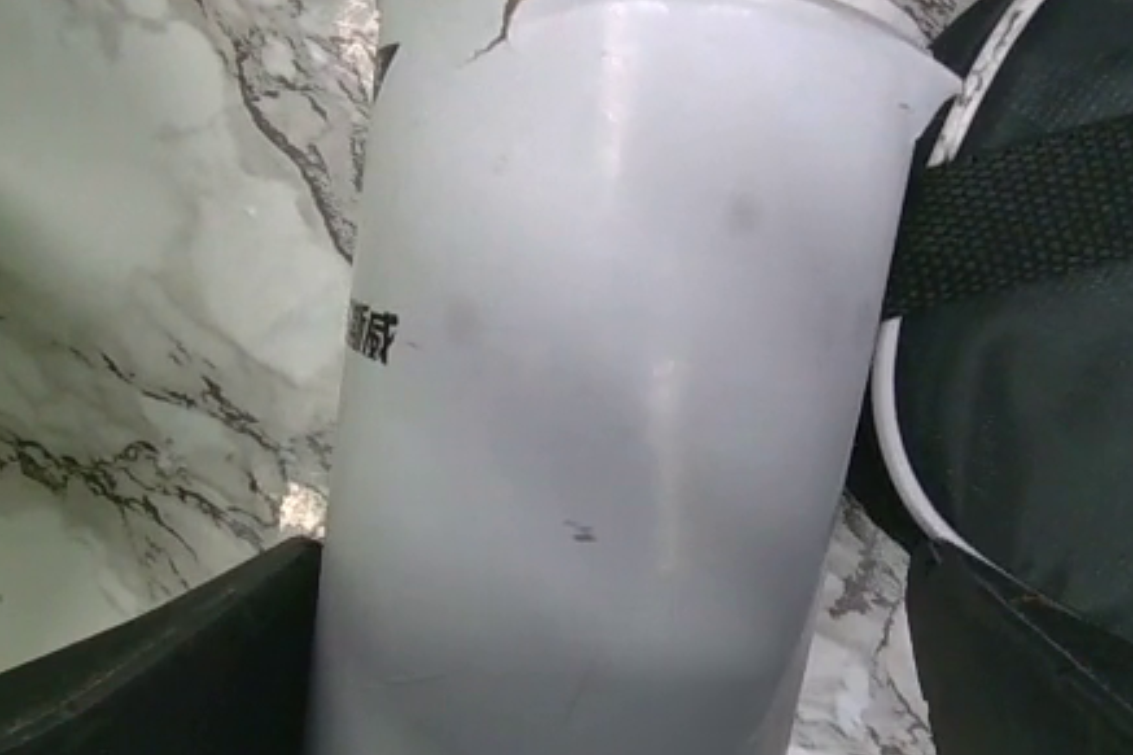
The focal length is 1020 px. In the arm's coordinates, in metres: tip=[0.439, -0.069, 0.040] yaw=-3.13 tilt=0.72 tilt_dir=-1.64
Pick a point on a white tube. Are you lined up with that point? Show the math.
White tube: pixel (639, 162)
Where the gripper would land, going straight down: (616, 563)
Offset right in the image: about 0.002 m
Offset up in the image: about 0.053 m
Image right, in the arm's axes = (cos(yaw), sin(yaw)) = (cos(-3.13), sin(-3.13)) = (-1.000, -0.012)
Image up, in the arm's axes = (-sin(yaw), cos(yaw)) = (0.012, -1.000)
Move = offset right * image right + offset up * image up = 0.002 * (-1.000, -0.012) + 0.053 * (0.012, -1.000) = (-0.001, -0.053) m
Target = tip + move = (0.439, -0.069) + (-0.001, -0.053) = (0.438, -0.122) m
Length of the move = sqrt((-0.001)^2 + (-0.053)^2) = 0.053 m
Lined up (within 0.02 m)? 0.053 >= 0.02, so no
